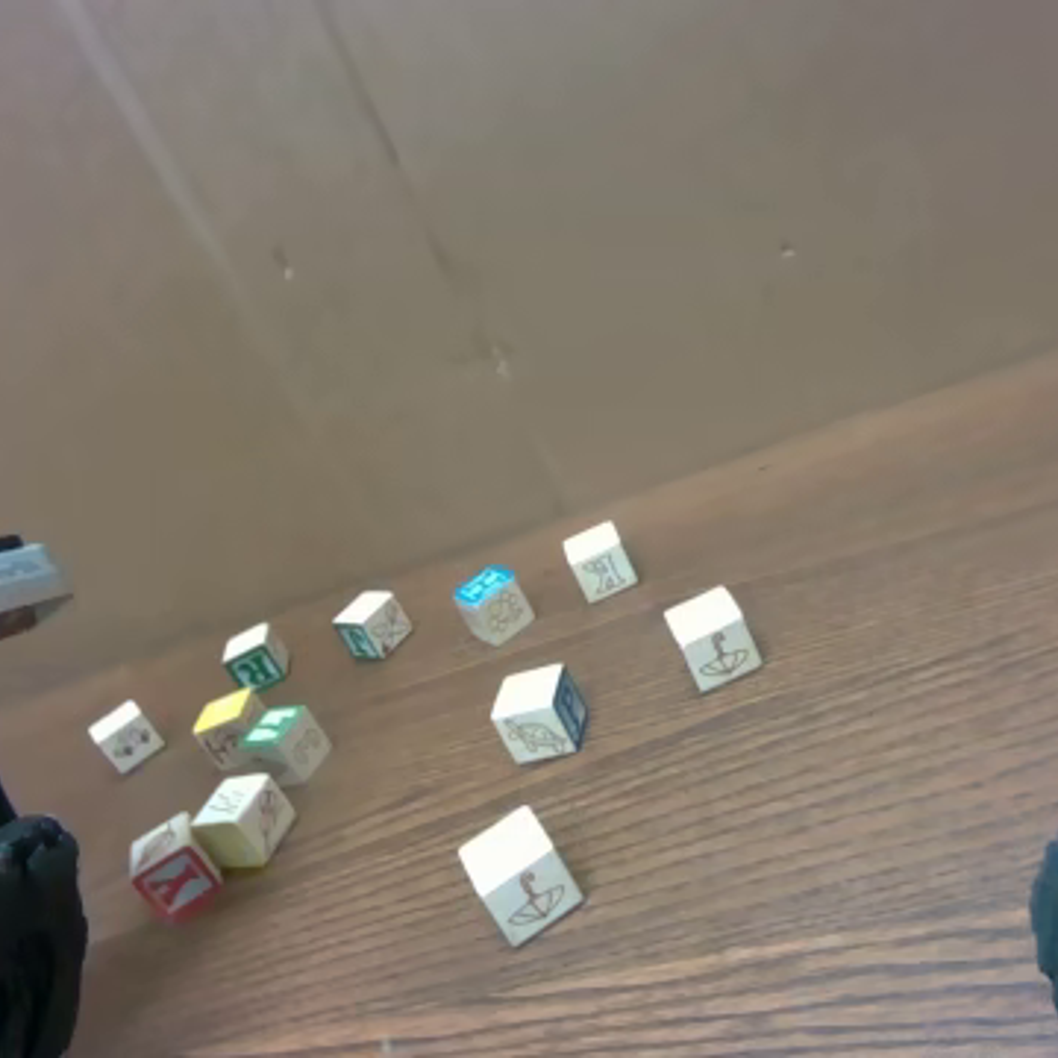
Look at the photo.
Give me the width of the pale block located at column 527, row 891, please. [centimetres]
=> 3.0 cm
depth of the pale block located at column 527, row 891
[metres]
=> 0.332 m
